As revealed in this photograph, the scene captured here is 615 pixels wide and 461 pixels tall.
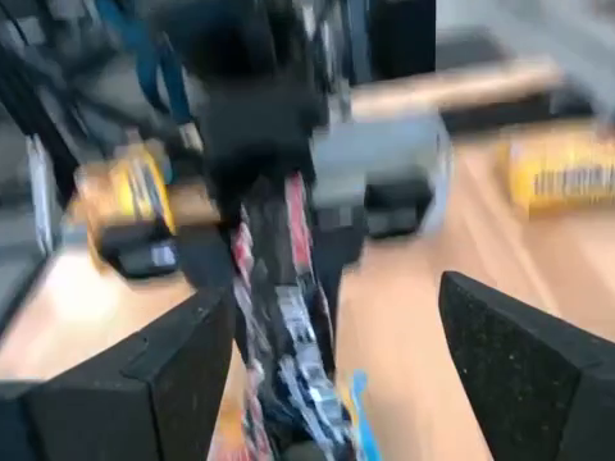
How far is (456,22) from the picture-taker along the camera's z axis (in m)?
3.186

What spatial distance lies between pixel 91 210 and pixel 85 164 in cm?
14.1

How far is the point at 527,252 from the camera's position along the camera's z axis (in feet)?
1.355

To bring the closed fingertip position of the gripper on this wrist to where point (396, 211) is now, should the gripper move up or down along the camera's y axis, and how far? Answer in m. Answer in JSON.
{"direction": "up", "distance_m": 0.029}

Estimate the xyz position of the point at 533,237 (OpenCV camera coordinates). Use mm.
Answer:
(225, 7, 425)

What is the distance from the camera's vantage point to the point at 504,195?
479 mm

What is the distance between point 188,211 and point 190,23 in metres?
0.380

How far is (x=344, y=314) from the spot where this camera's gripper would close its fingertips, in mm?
295

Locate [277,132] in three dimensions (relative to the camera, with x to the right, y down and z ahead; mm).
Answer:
(-14, -45, 190)

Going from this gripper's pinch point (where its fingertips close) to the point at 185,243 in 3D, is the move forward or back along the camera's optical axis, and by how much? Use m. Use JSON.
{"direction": "forward", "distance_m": 0.102}

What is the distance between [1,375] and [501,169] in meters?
0.594

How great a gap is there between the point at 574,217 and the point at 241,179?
1.242 ft

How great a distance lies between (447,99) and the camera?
25.11 inches

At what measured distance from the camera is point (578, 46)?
8.319 feet

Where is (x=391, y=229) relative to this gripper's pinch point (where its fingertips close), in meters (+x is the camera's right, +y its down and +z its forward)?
(0.046, -0.019, 0.154)

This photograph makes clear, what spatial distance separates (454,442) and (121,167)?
0.482 metres

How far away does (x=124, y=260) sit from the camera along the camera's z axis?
229mm

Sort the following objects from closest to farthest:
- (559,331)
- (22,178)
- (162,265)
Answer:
(559,331)
(162,265)
(22,178)

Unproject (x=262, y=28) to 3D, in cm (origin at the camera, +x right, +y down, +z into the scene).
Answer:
(-2.4, -10.6, 21.9)

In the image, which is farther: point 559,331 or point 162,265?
point 162,265

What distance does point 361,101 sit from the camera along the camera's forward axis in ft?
2.282

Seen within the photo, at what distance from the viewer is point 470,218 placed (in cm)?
46.1

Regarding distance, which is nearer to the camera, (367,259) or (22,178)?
(367,259)

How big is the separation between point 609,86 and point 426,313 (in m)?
2.397

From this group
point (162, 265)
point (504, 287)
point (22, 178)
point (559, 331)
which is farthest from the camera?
point (22, 178)

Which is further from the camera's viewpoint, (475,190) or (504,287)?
(475,190)

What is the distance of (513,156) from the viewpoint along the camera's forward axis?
0.472 metres
